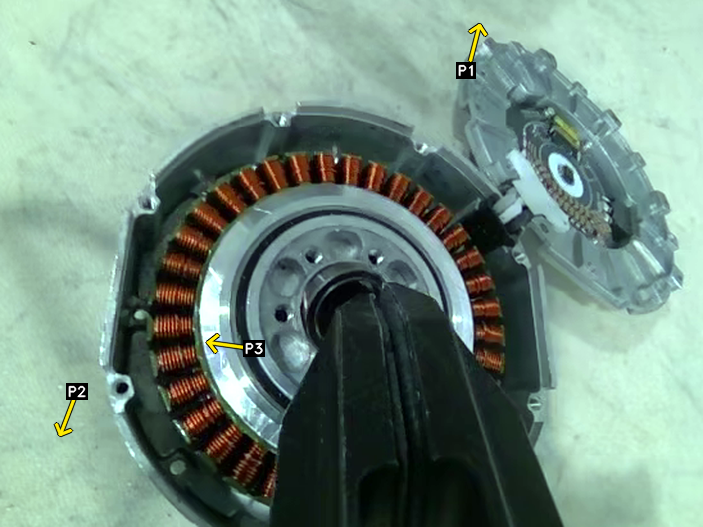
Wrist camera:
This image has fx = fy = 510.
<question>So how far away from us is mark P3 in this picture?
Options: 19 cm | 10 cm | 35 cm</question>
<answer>10 cm</answer>
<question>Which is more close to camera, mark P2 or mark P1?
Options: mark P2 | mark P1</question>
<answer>mark P2</answer>
